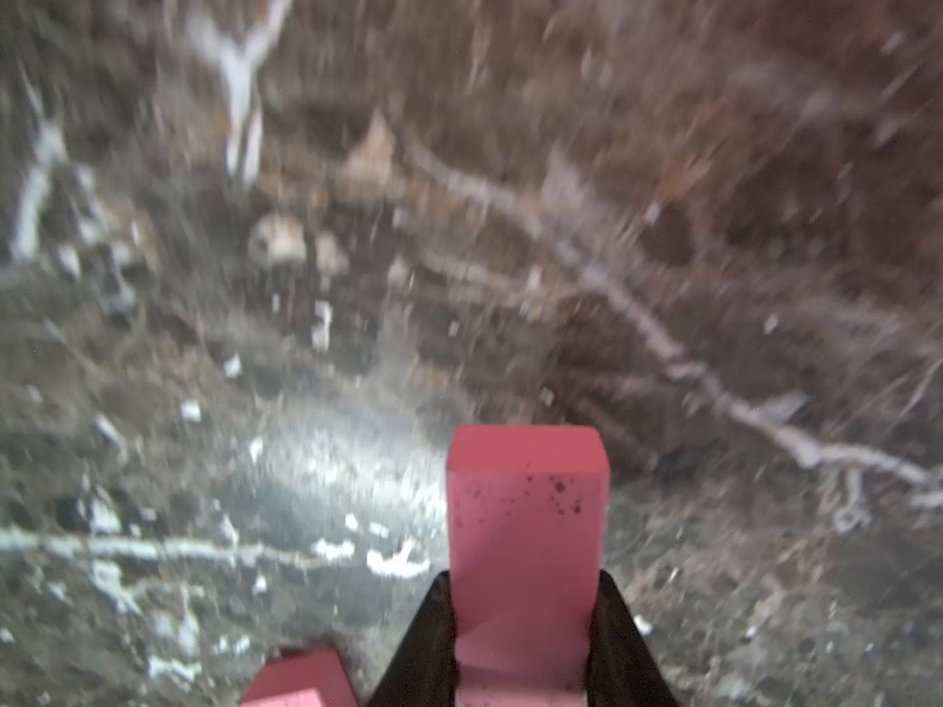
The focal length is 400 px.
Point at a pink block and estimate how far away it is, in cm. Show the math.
Position in the image: (528, 477)
Opposite edges: (451, 566), (599, 566)
Size in pixels = 599 − 451 = 148 px
Physical size ≈ 3.0 cm
Depth = focal length × physical size / size in pixels = 400 × 3.0 / 148 = 8.1 cm
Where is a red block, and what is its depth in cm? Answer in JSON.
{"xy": [304, 681], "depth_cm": 13.3}
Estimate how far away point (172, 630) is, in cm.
14.2
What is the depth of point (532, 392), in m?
0.122
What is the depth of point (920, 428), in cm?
12.2
